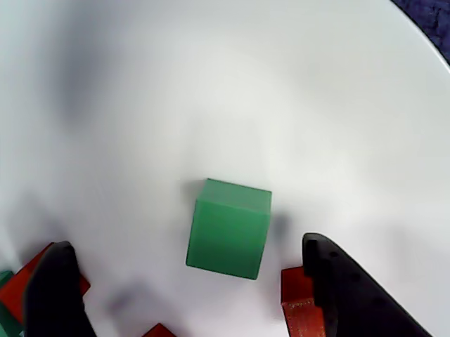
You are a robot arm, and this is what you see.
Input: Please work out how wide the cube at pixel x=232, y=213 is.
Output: 2.0 centimetres
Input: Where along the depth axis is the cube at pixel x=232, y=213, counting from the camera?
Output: 10.1 centimetres
